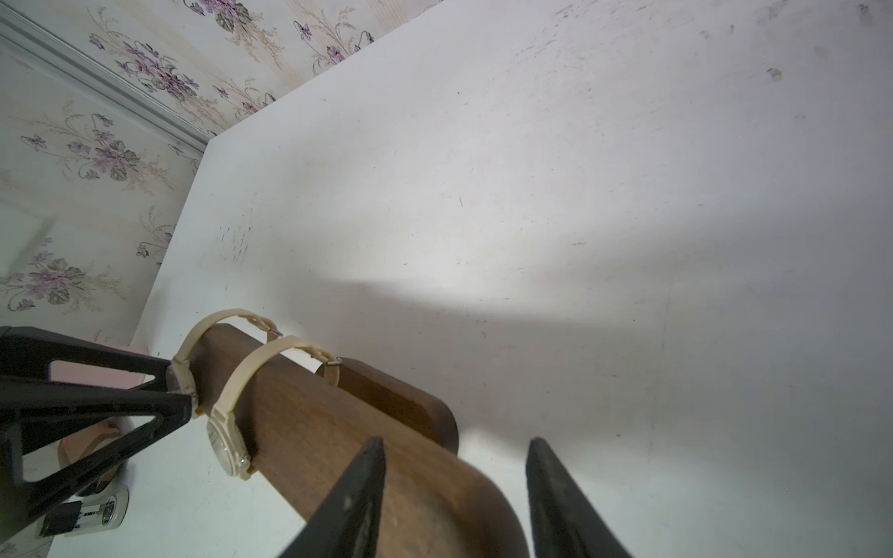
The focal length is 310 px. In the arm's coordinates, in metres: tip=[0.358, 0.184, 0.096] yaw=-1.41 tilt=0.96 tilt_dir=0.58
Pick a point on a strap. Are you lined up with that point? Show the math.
Strap: pixel (243, 373)
Where the gripper would land if lowered straight down: (468, 452)
Error right in the image ≈ -0.129 m
Error up in the image ≈ 0.029 m
Image right, in the arm's axes = (cos(yaw), sin(yaw)) = (cos(-1.41), sin(-1.41)) = (0.160, -0.987)
Image up, in the arm's axes = (-sin(yaw), cos(yaw)) = (0.987, 0.160)
Move = error right · image right + error up · image up = -0.129 · (0.160, -0.987) + 0.029 · (0.987, 0.160) = (0.008, 0.132) m
New position = tip + move = (0.358, 0.184) + (0.008, 0.132) = (0.366, 0.316) m
Distance to move = √(0.008² + 0.132²) = 0.132 m
Lined up (within 0.02 m)? 0.132 ≥ 0.02, so no
